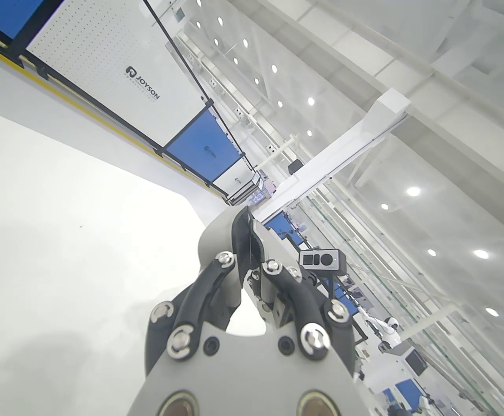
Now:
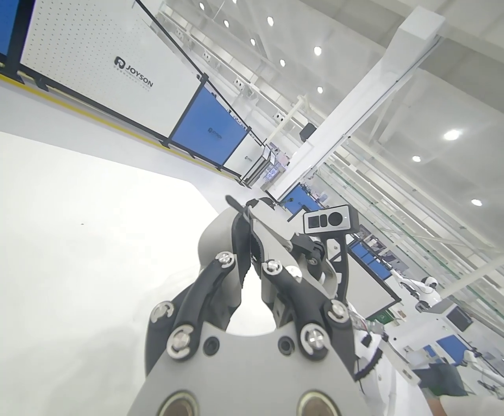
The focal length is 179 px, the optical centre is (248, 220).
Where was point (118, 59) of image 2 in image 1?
[130, 68]
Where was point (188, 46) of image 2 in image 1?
[197, 70]
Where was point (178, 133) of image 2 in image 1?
[174, 145]
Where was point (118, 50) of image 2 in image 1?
[132, 61]
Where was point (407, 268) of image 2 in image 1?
[372, 306]
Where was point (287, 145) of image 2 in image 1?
[275, 174]
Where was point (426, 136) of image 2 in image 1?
[395, 188]
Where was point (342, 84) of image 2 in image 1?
[328, 132]
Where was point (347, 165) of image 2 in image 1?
[327, 202]
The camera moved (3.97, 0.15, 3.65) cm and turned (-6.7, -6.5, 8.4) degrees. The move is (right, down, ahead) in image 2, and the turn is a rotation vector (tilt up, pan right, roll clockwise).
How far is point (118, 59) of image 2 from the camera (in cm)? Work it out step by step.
Match in image 1: (130, 68)
Lens distortion: small
Without the rotation = (130, 68) rotated by (6.7, 6.5, -8.4) degrees = (124, 61)
Parallax in x = 124 − 118 = 6 px, too small to triangulate
Depth ≈ 159.3 cm
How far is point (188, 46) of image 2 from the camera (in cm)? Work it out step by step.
Match in image 1: (197, 70)
Lens distortion: small
Without the rotation = (197, 70) rotated by (6.7, 6.5, -8.4) degrees = (190, 45)
Parallax in x = 190 − 188 = 2 px, too small to triangulate
Depth ≈ 433.2 cm
